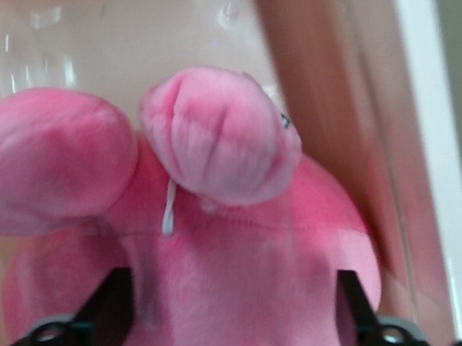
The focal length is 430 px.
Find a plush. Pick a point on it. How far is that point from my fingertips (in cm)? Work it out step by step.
Where the fingertips would meet: at (238, 287), depth ≈ 16.4 cm
Plush: at (233, 230), depth ≈ 16.9 cm
Forward = object depth − fingertip depth = 16.9 − 16.4 = 0.5 cm
Right of the fingertips ≈ -0.2 cm
Down from the fingertips ≈ -2.1 cm
Total distance = √(forward² + right² + down²) = √(0.5² + (-0.2)² + (-2.1)²) = 2.2 cm
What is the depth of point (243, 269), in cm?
16.8
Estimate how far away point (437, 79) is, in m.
0.269
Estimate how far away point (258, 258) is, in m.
0.170
